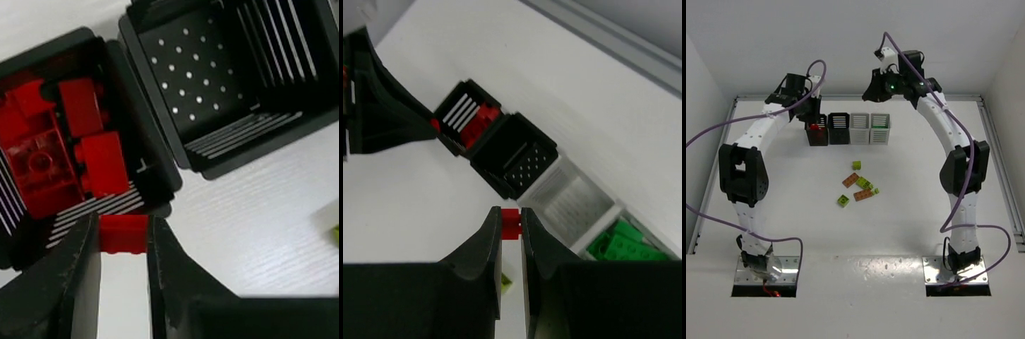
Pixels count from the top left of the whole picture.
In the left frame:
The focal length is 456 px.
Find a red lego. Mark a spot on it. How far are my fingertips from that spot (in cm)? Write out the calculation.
Where the fingertips would meet: at (124, 225), depth ~ 14.9 cm
Red lego: at (123, 239), depth ~ 14.4 cm
Ahead = object depth - fingertip depth = 14.4 - 14.9 = -0.5 cm
Right of the fingertips ~ 0.0 cm
Down from the fingertips ~ 0.4 cm
Distance = sqrt(ahead**2 + right**2 + down**2) = sqrt((-0.5)**2 + 0.0**2 + 0.4**2) = 0.6 cm
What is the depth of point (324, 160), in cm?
31.2
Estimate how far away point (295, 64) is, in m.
0.230
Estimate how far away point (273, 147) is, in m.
0.197
